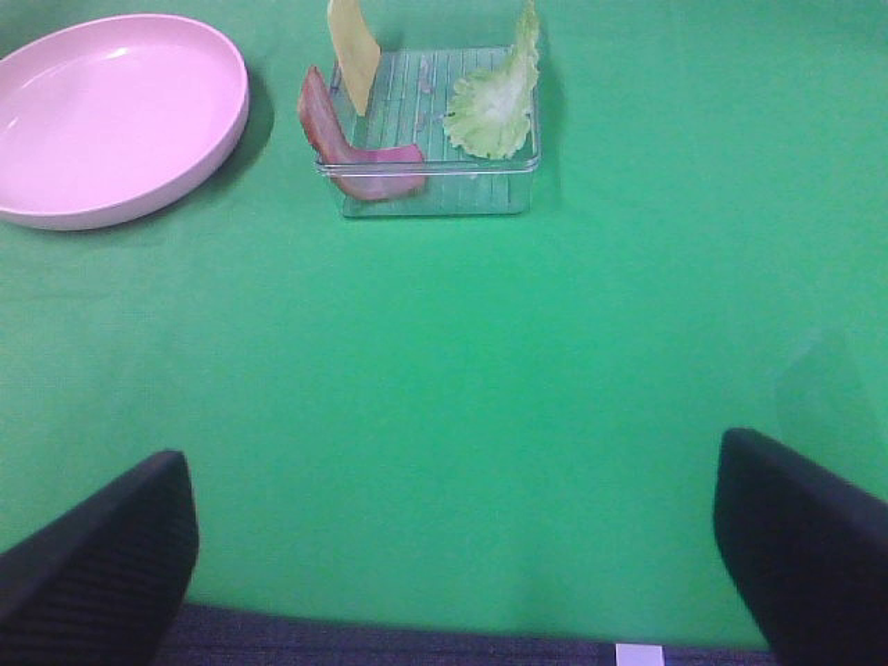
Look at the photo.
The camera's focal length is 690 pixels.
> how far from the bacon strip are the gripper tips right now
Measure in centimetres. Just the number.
31.9
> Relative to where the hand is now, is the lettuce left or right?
right
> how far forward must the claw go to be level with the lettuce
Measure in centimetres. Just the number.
40.3
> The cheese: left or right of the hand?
left
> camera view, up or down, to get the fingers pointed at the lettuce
up
